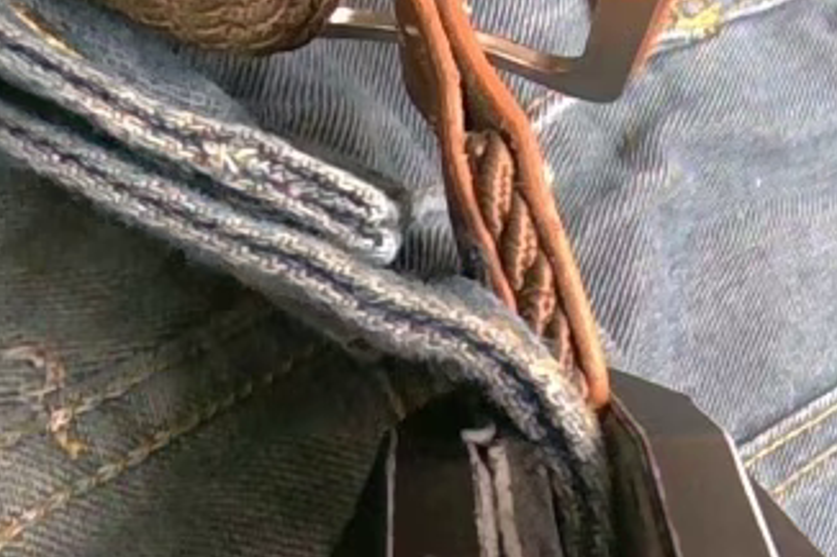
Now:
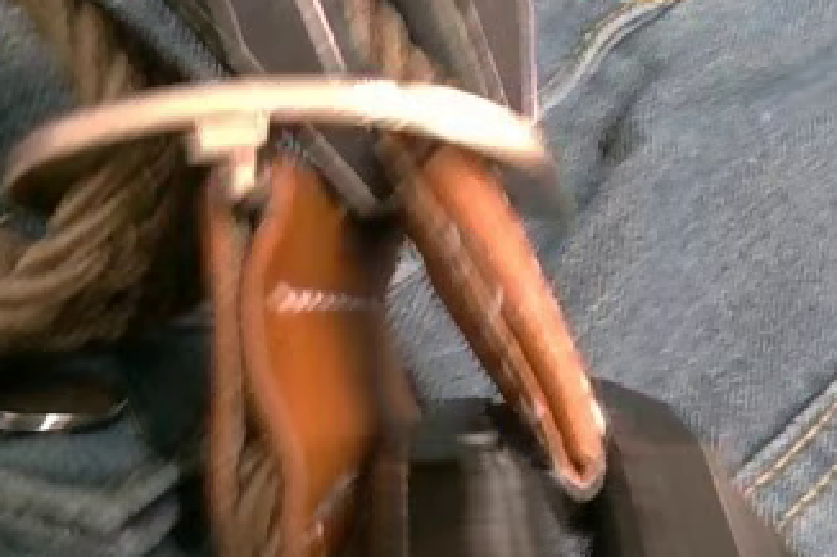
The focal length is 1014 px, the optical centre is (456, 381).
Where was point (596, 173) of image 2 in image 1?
[612, 170]
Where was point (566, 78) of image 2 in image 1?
hidden
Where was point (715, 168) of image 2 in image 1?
[709, 210]
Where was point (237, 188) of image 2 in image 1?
moved
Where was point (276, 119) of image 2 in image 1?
moved
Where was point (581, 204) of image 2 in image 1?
[594, 204]
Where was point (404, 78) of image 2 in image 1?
moved
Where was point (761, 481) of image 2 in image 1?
hidden
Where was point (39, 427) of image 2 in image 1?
moved
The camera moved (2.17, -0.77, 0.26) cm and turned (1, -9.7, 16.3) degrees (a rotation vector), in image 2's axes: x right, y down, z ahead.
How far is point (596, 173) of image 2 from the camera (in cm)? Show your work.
In image 1: (612, 170)
Lens distortion: small
With the camera's turn undone = (612, 170) rotated by (-1, 9.7, -16.3) degrees = (724, 120)
Disparity in x = 724 - 596 = 128 px
Pixels from centre = 724 - 456 = 268 px
Depth = (focal length * move right - pixels from centre * move ahead) / disparity = (1014 * 2.17 - 268 * 0.26) / 128 = (2200.38 - 69.68) / 128 = 2130.7 / 128 = 16.6 cm
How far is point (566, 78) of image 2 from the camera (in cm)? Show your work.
In image 1: hidden, so can't triangulate
Depth ≈ 17.2 cm
